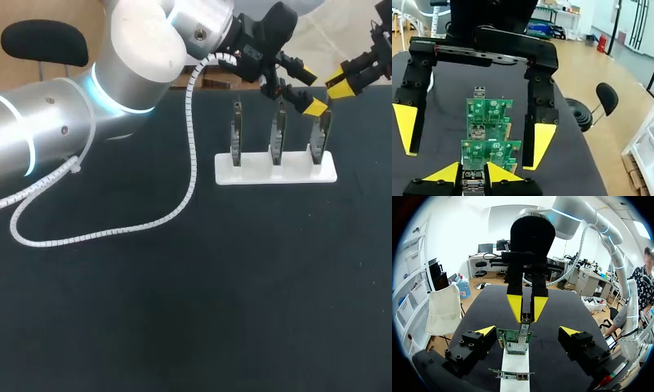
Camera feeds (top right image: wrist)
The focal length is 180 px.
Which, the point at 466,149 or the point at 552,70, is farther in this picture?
the point at 466,149

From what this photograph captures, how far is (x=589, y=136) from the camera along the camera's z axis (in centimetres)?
158.0

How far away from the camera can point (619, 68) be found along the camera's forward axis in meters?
3.294

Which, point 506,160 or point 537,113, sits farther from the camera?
point 506,160

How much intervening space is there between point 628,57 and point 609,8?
132.0 cm

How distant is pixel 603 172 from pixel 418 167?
1406 millimetres

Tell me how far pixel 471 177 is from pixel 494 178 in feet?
0.083

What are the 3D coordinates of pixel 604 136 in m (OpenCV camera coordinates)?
(0.840, 0.373, 1.605)

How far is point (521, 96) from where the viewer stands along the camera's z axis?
52.0 centimetres

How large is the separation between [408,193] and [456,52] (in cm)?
12.1

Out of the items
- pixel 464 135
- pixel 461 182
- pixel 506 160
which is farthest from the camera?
pixel 464 135

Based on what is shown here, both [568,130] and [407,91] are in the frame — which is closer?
[407,91]

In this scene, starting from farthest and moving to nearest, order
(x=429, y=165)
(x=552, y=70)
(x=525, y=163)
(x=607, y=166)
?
(x=607, y=166)
(x=429, y=165)
(x=552, y=70)
(x=525, y=163)

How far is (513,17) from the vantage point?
0.133 m

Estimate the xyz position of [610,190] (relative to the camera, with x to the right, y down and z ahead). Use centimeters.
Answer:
(73.3, 69.5, 111.6)

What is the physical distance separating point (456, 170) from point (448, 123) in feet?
1.035

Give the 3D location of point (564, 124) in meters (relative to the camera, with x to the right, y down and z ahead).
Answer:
(0.111, 0.067, 0.448)

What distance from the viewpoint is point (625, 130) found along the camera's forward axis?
1731 millimetres

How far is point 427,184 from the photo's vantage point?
0.070 m

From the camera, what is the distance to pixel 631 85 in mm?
2758

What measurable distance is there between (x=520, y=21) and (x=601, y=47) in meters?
4.561

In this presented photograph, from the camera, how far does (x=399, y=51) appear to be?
2.376 m

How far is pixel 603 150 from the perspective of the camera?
1461 mm
